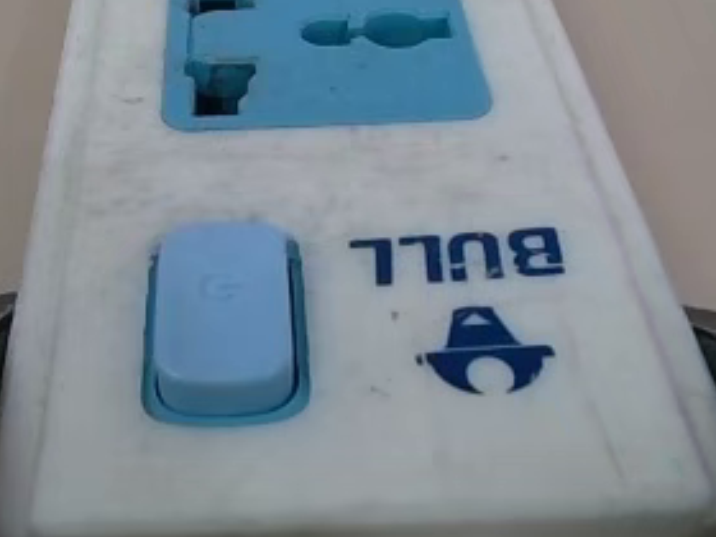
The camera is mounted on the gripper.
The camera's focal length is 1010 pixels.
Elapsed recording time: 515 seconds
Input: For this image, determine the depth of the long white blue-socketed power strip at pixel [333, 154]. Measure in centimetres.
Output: 9.3
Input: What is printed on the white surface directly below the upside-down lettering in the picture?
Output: A dark blue emblem with a white circle cut into its lower edge is below the lettering.
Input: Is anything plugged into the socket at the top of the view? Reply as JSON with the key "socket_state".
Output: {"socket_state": "empty"}
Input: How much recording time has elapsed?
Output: 515 seconds
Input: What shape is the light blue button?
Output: It is a rectangle with rounded corners.
